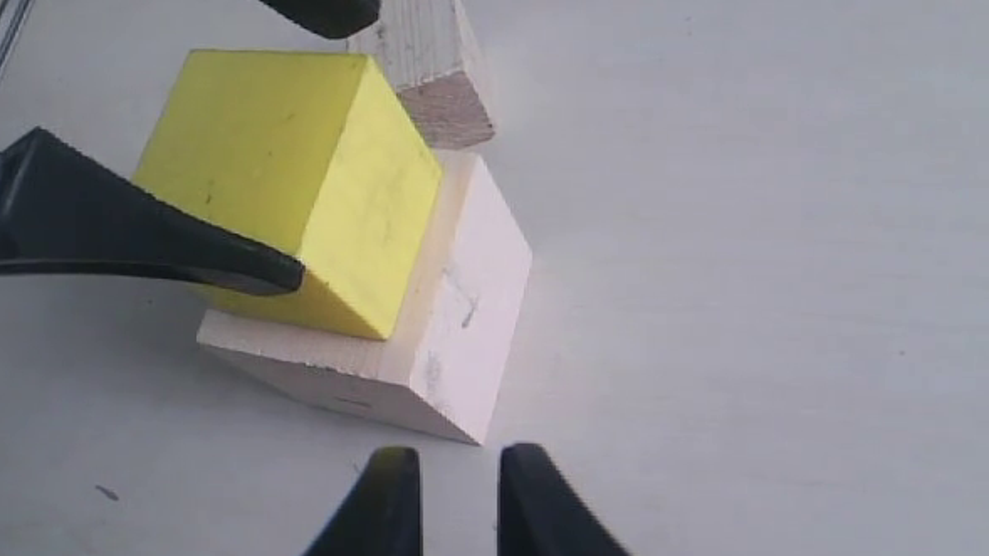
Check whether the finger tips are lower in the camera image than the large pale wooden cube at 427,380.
Yep.
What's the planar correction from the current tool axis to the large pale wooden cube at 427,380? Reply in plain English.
It's 0.007 m to the left and 0.046 m down in the gripper's frame.
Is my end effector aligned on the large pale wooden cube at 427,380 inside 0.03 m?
nope
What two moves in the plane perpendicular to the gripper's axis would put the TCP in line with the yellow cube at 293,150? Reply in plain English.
Aligning the claw with the yellow cube at 293,150 in the gripper frame takes 0.041 m to the left and 0.030 m up.
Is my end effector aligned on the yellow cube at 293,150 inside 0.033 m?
nope
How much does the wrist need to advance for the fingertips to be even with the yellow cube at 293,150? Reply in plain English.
The yellow cube at 293,150: 0.111 m.
